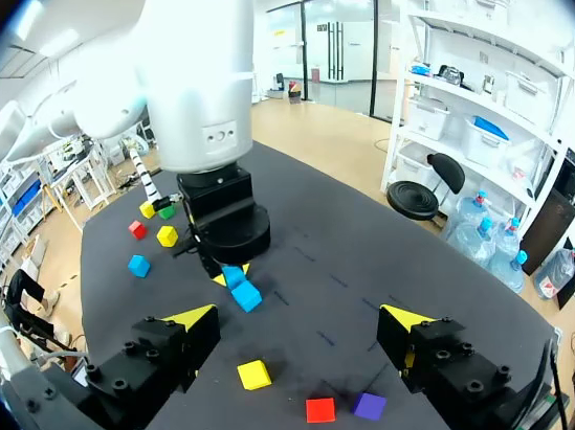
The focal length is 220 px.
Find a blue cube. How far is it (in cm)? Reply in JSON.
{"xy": [244, 293], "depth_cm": 29.5}
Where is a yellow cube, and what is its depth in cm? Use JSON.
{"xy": [253, 375], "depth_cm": 21.4}
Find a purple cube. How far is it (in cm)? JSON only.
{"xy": [370, 405], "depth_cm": 18.3}
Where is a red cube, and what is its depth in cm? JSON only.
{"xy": [318, 408], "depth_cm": 18.6}
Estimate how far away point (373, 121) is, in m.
2.94
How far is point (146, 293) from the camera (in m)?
0.32
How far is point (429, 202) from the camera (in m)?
1.08
